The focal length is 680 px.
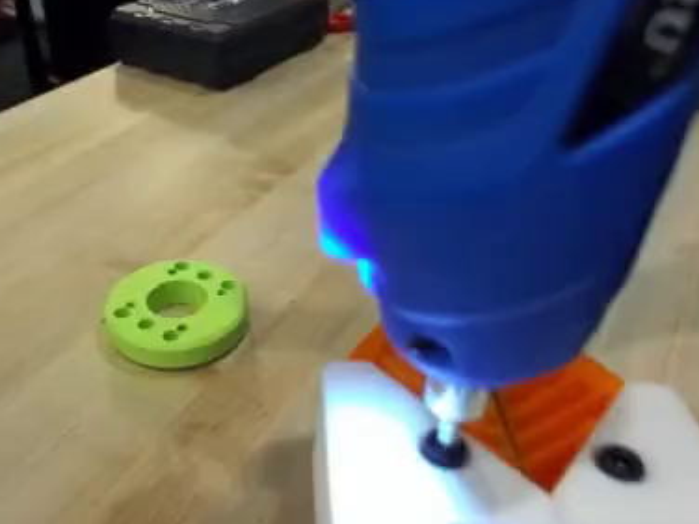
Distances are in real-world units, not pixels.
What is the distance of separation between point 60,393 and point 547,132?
34.4 centimetres

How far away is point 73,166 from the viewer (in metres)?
0.583

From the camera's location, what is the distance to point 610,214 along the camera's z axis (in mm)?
110

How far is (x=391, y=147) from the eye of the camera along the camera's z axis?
108 millimetres

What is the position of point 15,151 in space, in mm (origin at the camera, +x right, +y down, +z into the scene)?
(-304, -101, 599)

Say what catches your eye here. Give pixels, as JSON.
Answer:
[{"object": "screw", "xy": [445, 452]}]

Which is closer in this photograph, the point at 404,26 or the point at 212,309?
the point at 404,26

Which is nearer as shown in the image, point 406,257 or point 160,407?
point 406,257

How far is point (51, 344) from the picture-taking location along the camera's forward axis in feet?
1.318

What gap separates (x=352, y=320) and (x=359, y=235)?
324 mm

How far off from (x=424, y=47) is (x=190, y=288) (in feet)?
1.149

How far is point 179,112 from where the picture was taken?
2.253ft

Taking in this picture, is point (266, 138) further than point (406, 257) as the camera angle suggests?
Yes

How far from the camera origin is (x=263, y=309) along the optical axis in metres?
0.443

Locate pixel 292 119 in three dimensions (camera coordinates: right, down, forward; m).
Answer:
(-0.058, -0.144, 0.689)

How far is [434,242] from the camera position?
112 mm

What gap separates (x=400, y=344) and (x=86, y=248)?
40.7 centimetres

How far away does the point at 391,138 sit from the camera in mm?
108
